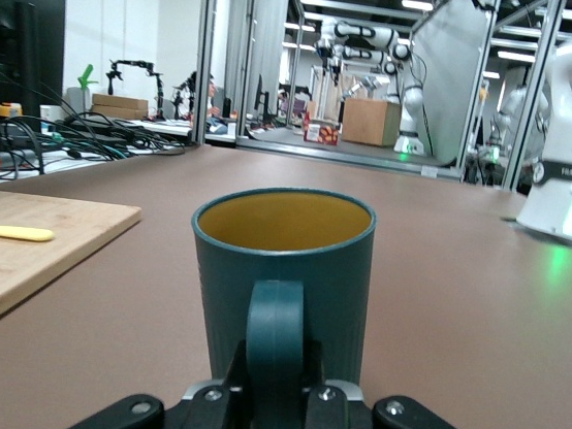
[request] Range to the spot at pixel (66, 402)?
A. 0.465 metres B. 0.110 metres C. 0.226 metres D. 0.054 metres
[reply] C. 0.226 metres
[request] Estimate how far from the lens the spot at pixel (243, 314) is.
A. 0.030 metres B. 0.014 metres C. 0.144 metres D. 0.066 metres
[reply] C. 0.144 metres
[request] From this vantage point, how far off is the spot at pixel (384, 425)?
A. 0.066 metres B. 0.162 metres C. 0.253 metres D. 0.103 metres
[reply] D. 0.103 metres
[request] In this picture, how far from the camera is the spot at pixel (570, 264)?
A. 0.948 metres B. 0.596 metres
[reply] B. 0.596 metres
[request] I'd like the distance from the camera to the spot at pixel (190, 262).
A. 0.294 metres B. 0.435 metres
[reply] B. 0.435 metres
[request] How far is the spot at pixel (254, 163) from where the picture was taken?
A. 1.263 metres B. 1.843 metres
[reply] A. 1.263 metres
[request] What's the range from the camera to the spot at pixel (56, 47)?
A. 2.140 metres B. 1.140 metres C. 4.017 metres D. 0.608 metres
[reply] B. 1.140 metres
